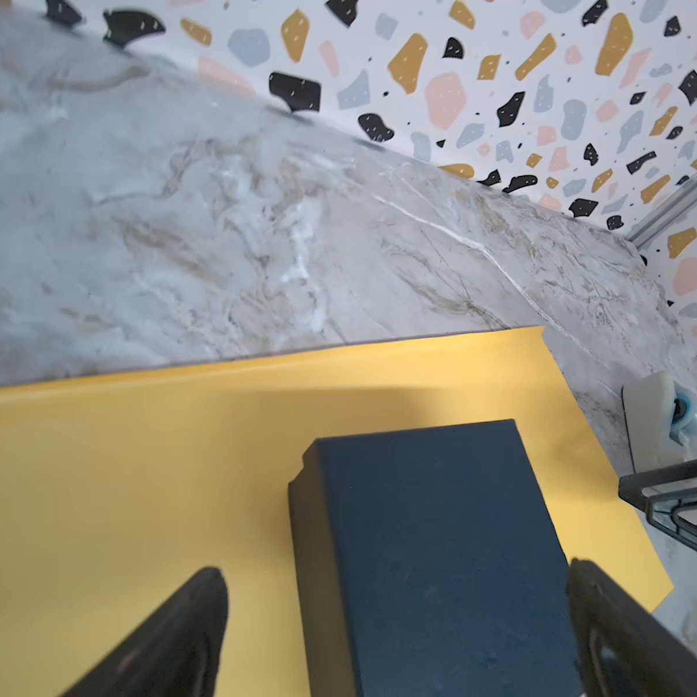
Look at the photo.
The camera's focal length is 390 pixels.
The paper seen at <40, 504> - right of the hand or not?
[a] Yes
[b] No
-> b
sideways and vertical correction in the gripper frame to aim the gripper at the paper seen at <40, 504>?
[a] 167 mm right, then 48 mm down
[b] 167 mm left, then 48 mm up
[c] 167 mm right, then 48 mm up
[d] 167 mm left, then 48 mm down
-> d
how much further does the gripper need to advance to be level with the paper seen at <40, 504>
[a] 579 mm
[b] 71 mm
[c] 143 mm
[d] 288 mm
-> b
